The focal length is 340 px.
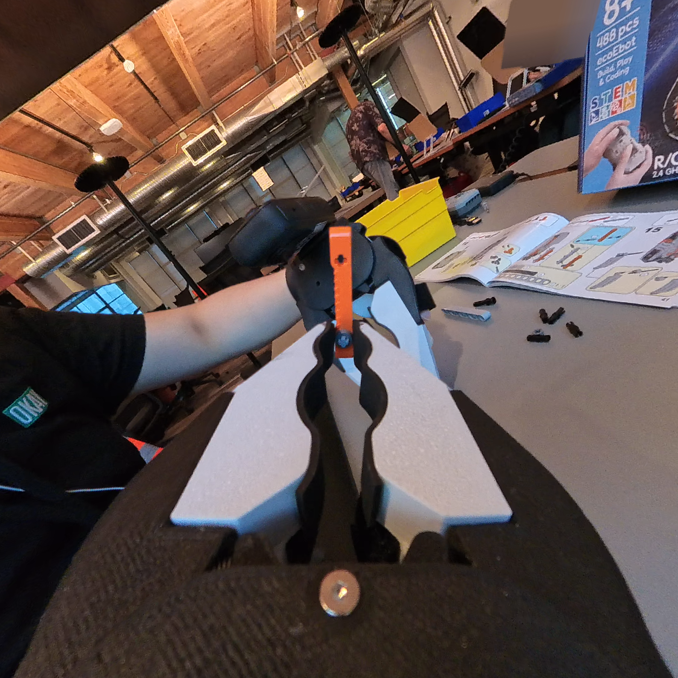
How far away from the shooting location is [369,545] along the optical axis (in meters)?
0.185

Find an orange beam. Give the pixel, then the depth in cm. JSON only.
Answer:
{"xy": [340, 281], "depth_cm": 13.8}

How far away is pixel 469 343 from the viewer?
0.313 metres

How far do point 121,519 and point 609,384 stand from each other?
236mm

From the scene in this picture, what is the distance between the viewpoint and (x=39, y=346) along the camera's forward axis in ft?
1.214

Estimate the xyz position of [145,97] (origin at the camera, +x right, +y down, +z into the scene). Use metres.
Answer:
(-2.761, -3.453, 5.147)

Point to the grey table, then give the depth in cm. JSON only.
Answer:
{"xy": [601, 431], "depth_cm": 17.4}

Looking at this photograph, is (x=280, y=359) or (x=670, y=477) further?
(x=670, y=477)

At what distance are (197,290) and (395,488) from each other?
10.099 ft

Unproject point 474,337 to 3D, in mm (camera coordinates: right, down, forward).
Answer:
(125, -1, 315)

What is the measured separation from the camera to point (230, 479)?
0.071m

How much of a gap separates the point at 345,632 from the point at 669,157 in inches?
16.90

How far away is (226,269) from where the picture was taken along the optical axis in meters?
2.105

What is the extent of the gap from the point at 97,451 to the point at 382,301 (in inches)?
12.70

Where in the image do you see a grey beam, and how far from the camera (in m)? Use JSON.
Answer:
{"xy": [466, 313], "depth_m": 0.347}

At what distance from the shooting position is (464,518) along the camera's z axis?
0.203 feet

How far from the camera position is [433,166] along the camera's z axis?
11.693ft

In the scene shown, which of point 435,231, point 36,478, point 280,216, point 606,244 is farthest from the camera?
point 435,231

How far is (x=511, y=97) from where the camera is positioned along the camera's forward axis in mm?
2111

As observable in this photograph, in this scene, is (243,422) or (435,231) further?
(435,231)
